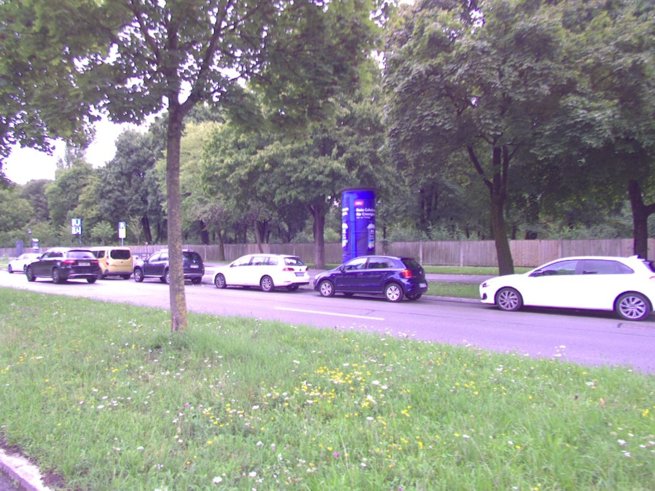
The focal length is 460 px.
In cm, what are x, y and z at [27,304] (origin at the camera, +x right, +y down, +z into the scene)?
(-712, 137, 1035)

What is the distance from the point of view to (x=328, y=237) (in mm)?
42362

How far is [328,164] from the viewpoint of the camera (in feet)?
71.6

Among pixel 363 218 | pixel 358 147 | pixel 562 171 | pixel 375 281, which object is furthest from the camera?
pixel 358 147

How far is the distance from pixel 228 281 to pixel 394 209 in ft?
77.4

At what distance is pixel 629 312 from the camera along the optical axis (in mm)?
11489

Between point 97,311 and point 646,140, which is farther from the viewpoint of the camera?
point 646,140

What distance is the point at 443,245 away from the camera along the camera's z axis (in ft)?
117

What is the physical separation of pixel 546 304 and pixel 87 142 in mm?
12722

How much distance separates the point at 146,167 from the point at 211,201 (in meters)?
26.0

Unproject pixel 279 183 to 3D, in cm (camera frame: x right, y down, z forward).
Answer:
(-249, -307, 2350)

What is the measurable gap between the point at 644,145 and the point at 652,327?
1026 cm

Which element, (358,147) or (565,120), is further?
(358,147)

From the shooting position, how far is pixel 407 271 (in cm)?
1446

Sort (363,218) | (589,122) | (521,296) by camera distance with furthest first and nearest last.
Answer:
(363,218)
(521,296)
(589,122)

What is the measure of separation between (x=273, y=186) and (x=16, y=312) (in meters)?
15.6

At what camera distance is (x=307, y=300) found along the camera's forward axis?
1501 centimetres

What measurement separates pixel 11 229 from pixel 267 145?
56.7 meters

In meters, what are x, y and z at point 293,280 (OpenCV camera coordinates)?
(-1.30, 1.27, 17.48)

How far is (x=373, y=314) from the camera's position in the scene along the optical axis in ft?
37.1

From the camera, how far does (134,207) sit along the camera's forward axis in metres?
61.3

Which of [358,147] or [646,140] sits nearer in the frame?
[646,140]

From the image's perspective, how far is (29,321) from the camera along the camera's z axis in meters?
7.64
